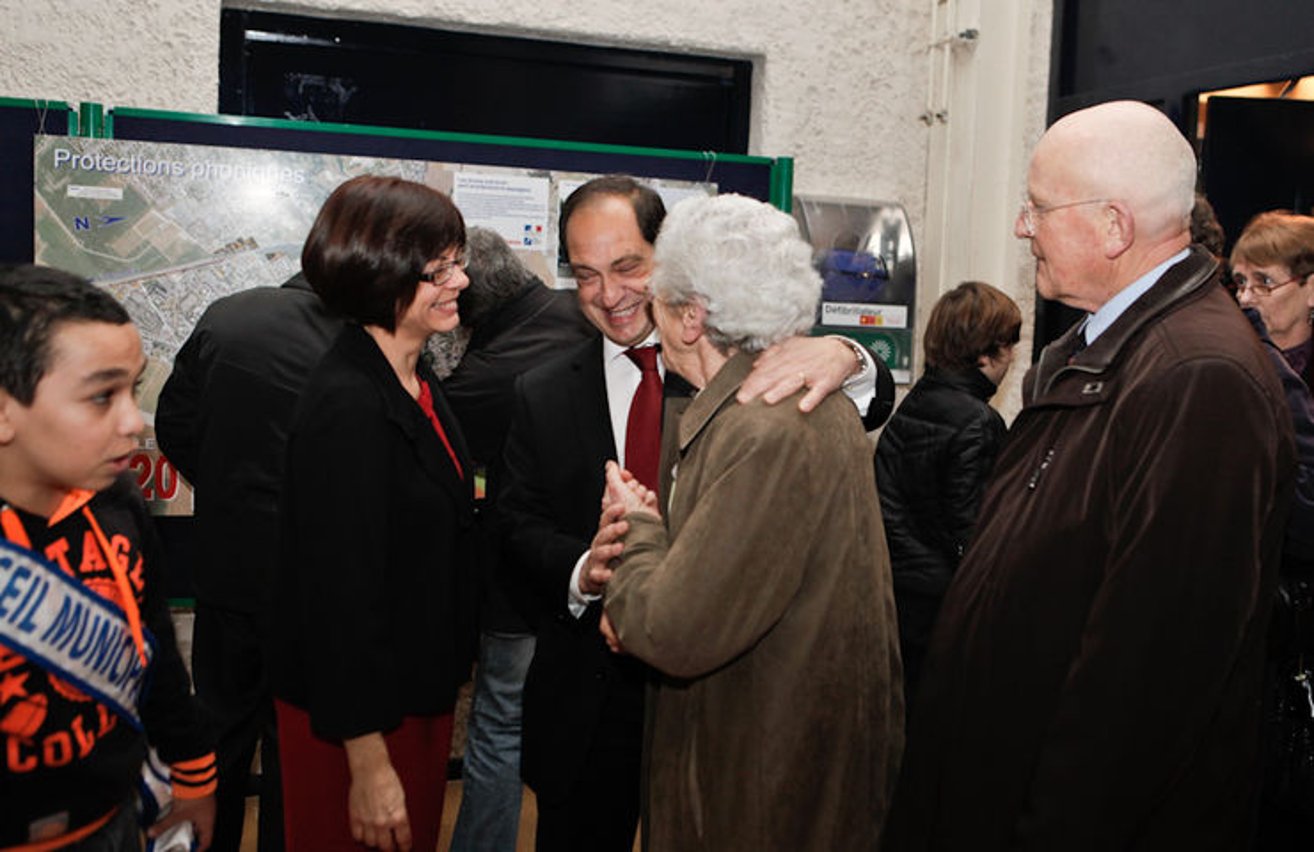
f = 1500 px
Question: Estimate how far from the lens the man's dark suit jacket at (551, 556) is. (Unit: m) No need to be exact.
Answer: 2.5 m.

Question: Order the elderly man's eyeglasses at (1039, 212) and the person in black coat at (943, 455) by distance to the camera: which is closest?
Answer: The elderly man's eyeglasses.

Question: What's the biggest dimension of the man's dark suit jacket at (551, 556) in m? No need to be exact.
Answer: 0.8 m.

